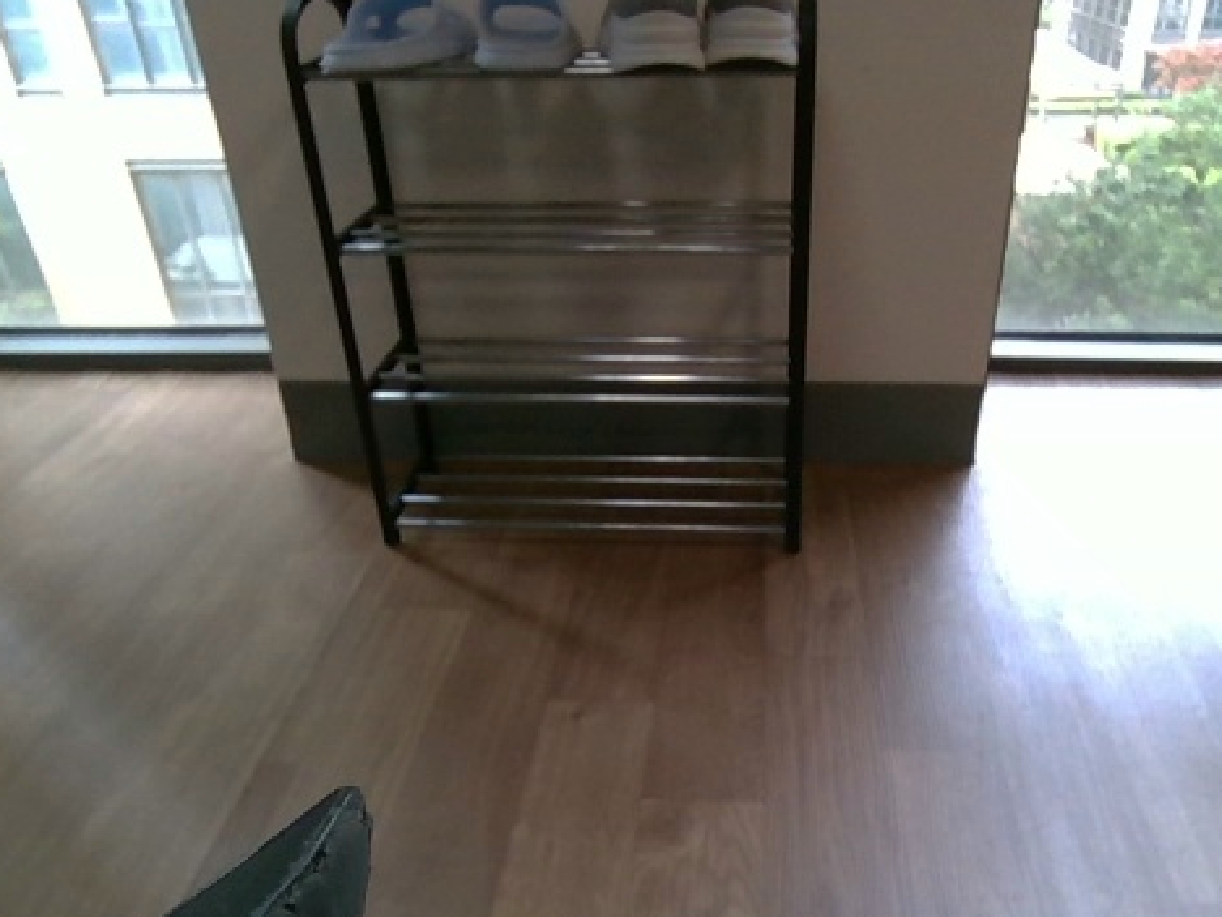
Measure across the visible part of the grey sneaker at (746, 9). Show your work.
Physical span ≈ 7.8 cm
Endpoints: (706, 9), (792, 9)
Span in the image = 792 − 706 = 86 px
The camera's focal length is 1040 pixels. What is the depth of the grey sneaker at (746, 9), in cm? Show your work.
Distance from the camera = focal length × physical span ÷ span in the image = 1040 × 7.8 ÷ 86 = 94.3 cm
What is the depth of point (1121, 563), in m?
1.16
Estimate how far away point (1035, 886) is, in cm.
78.4
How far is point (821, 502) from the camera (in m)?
1.28
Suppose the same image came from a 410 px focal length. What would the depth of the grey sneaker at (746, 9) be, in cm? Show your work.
Distance from the camera = focal length × physical span ÷ span in the image = 410 × 7.8 ÷ 86 = 37.2 cm
